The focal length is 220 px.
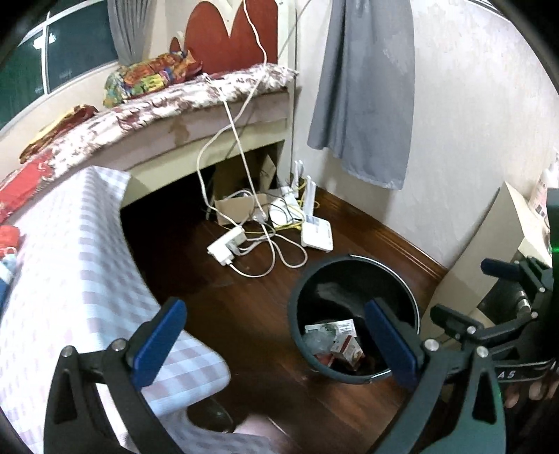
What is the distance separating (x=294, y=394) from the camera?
0.410 m

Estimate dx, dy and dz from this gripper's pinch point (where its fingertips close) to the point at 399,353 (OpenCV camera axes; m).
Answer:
(0.050, 0.011, -0.066)

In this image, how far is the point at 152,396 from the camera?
3.66 inches

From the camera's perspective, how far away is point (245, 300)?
594 mm

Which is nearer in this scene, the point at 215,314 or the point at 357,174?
the point at 357,174

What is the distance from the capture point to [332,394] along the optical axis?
15.91 inches

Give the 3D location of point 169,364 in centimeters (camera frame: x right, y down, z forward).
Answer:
(-8.4, 10.2, 13.7)

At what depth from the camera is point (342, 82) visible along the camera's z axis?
1.345ft

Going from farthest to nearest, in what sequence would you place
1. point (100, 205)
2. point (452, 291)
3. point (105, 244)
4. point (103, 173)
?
point (452, 291) > point (103, 173) > point (100, 205) > point (105, 244)

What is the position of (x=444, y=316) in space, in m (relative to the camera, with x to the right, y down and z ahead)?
(0.131, 0.060, 0.116)

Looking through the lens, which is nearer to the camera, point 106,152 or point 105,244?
point 105,244

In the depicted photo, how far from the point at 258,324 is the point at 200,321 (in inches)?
6.40

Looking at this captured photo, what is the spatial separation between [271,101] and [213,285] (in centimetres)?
63.8

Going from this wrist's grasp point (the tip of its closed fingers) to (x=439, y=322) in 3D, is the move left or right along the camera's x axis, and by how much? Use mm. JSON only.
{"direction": "right", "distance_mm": 131}

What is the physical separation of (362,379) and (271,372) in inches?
11.02

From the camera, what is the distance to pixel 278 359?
0.475 meters

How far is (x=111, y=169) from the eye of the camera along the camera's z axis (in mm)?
389

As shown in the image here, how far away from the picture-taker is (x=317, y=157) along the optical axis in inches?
31.71

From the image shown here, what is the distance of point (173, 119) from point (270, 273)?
534 mm

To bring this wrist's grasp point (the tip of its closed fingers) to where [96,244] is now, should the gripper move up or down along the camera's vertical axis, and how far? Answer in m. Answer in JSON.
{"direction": "up", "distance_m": 0.028}

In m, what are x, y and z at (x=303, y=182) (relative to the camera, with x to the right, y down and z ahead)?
(0.133, -0.248, 0.923)

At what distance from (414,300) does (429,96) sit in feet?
1.692

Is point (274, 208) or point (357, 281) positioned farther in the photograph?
point (274, 208)

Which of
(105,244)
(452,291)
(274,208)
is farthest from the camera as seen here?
(274,208)

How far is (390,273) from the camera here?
0.366 m

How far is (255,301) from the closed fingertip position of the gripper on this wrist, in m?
0.487

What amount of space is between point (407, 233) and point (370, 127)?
42.7 centimetres
